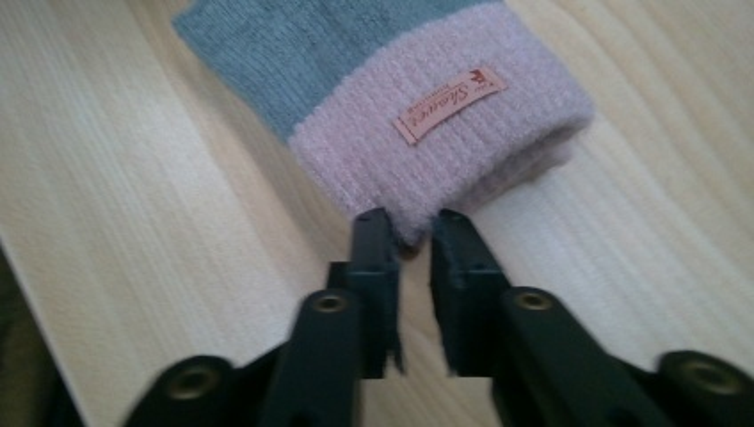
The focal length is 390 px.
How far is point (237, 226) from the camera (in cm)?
14.1
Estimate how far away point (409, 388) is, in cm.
13.1
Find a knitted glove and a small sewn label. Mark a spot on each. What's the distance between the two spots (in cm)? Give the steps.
Knitted glove: at (331, 64), depth ≈ 14.0 cm
Small sewn label: at (477, 84), depth ≈ 10.9 cm
Difference across the image ≈ 4.8 cm
Depth difference = 14.0 - 10.9 = 3.1 cm
Total distance = √(difference across the image² + depth difference²) = √(4.8² + 3.1²) = 5.7 cm
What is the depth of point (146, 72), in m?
0.152
